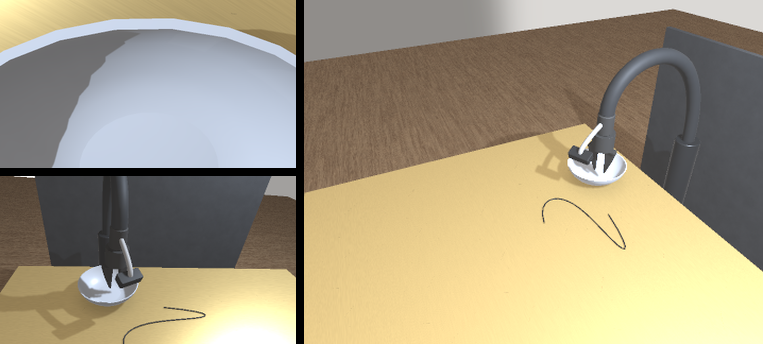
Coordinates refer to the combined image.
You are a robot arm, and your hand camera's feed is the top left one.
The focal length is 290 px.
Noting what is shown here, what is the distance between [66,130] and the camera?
0.485 feet

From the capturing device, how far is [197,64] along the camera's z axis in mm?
119

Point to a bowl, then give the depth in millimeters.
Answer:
[143,137], 152 millimeters

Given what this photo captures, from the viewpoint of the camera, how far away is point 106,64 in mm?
119

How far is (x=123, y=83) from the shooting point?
13.4 cm

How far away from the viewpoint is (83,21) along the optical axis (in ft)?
0.434

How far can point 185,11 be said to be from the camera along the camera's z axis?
0.130 metres

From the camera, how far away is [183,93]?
13.9 cm

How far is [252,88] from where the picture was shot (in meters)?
0.121
